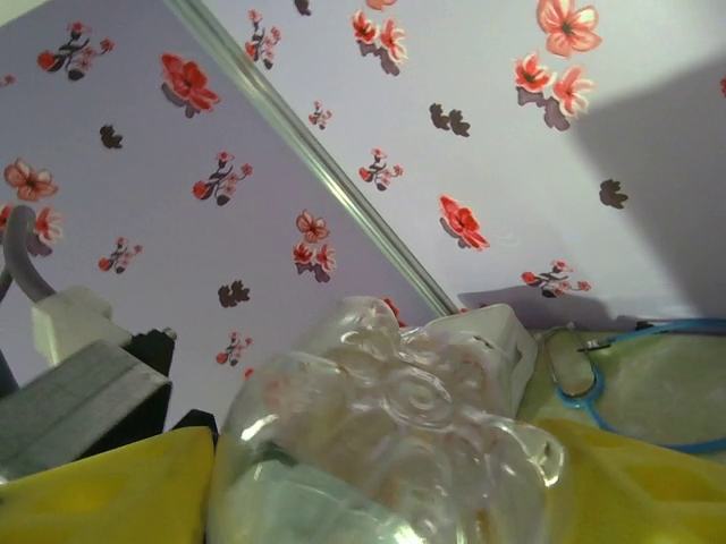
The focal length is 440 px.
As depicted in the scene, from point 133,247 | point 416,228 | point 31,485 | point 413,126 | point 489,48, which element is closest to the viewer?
point 31,485

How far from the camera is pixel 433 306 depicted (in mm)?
975

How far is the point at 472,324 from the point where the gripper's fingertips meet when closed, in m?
0.691

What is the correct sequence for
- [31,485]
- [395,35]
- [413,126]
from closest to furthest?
1. [31,485]
2. [395,35]
3. [413,126]

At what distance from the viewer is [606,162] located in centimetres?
50.3

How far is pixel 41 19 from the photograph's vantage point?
0.687 meters

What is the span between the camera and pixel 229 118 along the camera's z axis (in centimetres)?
81.1

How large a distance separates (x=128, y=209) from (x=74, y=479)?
0.753 metres

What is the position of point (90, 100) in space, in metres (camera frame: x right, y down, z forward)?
(-0.449, -0.281, 0.710)

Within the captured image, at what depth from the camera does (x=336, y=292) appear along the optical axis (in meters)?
0.883

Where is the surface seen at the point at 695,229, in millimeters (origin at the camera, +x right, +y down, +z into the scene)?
(368, -48, 487)

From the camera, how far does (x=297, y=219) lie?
85.8 centimetres

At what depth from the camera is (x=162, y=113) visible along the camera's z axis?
759 millimetres

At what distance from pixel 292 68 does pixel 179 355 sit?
0.524m

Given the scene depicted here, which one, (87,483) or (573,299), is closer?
(87,483)

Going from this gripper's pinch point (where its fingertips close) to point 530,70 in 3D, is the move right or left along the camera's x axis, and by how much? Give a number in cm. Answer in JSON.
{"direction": "right", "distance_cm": 18.0}

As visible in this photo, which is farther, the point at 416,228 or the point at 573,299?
the point at 416,228

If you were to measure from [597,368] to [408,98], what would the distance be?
47.1 centimetres

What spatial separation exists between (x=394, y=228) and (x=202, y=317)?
40.5cm

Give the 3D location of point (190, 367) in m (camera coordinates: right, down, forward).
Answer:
(-0.300, 0.162, 0.748)

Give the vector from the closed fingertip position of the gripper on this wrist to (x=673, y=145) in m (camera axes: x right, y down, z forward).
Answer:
(0.309, -0.165, 0.349)

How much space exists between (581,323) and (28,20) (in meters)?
1.000

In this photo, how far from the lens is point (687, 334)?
570 mm

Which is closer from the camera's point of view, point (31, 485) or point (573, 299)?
point (31, 485)

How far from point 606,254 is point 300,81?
0.564 metres

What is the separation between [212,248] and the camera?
0.782 metres

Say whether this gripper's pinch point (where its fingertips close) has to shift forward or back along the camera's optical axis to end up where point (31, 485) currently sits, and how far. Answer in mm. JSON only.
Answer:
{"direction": "back", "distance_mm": 24}
